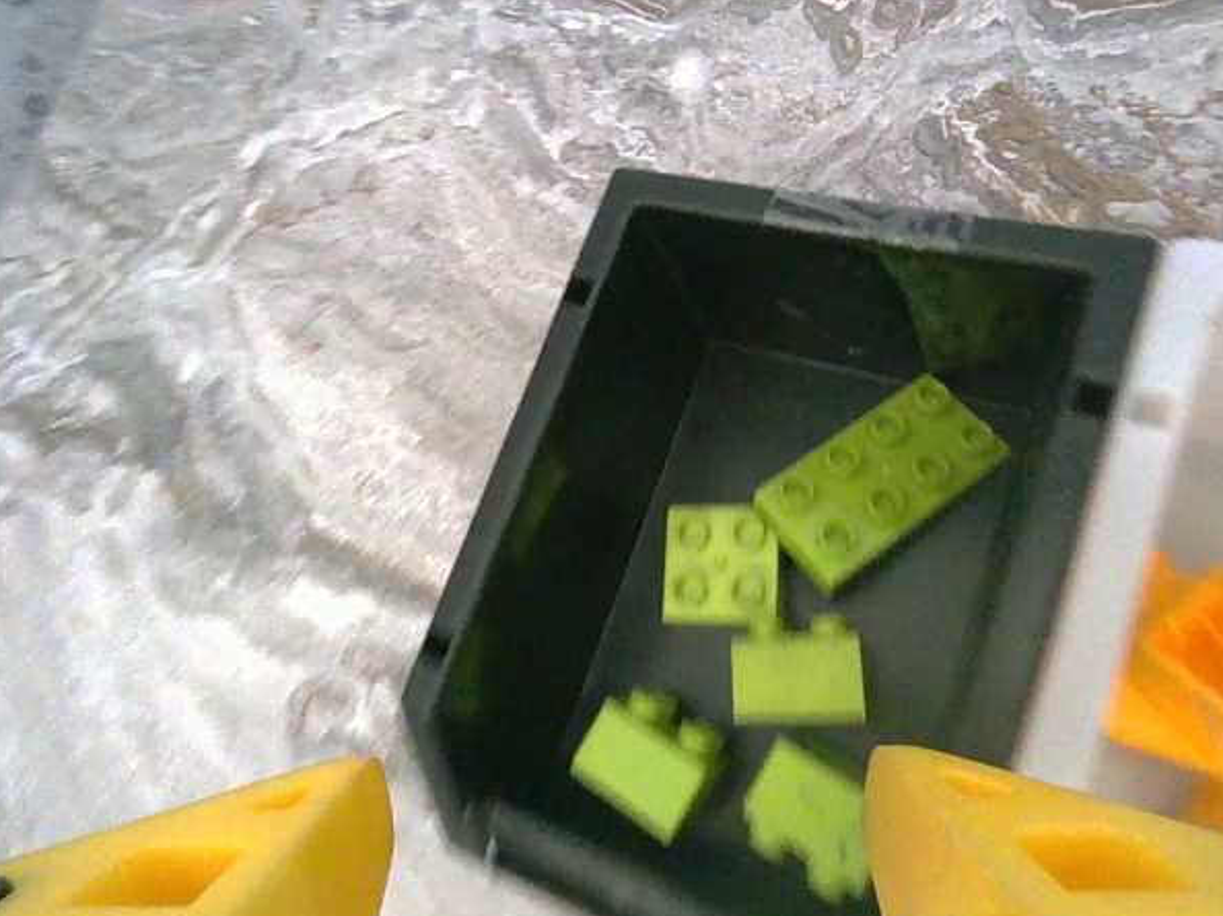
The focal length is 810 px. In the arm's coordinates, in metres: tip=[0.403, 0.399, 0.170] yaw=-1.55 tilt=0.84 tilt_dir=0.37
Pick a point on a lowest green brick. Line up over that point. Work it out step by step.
Lowest green brick: at (812, 816)
Going straight down, the gripper lands at: (790, 773)
Offset right in the image ~ 0.004 m
Offset up in the image ~ -0.009 m
Image right, in the arm's axes = (cos(yaw), sin(yaw)) = (cos(-1.55), sin(-1.55)) = (0.021, -1.000)
Image up, in the arm's axes = (-sin(yaw), cos(yaw)) = (1.000, 0.021)
Move = offset right * image right + offset up * image up = 0.004 * (0.021, -1.000) + (-0.009) * (1.000, 0.021) = (-0.009, -0.004) m
Goal = tip + move = (0.403, 0.399) + (-0.009, -0.004) = (0.394, 0.395) m
Distance to move = sqrt((-0.009)**2 + (-0.004)**2) = 0.010 m
Lined up before the move (within 0.02 m)? 0.010 < 0.02, so yes
